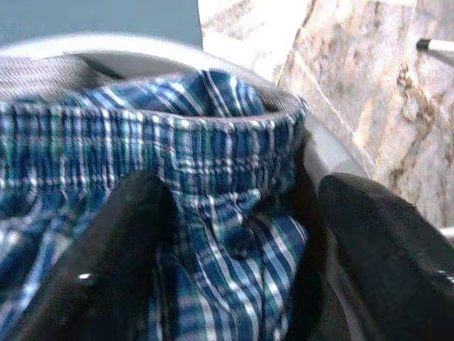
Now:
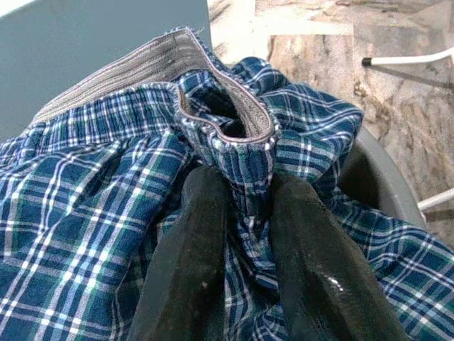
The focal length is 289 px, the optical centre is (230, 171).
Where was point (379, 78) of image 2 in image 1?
[433, 67]
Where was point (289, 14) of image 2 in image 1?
out of view
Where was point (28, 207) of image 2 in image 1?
out of view
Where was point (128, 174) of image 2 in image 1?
out of view
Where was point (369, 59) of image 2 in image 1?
[426, 41]
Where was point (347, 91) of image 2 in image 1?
[390, 79]
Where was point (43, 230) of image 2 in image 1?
out of view
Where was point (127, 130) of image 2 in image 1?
out of view
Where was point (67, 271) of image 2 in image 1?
out of view
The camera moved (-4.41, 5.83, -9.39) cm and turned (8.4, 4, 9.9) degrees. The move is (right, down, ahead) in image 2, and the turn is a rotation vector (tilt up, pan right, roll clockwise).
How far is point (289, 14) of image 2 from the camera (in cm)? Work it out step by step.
Same point in image 1: out of view, so can't triangulate
Depth: about 105.3 cm
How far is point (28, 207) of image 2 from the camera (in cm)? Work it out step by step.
Same point in image 1: out of view, so can't triangulate
Depth: about 12.3 cm
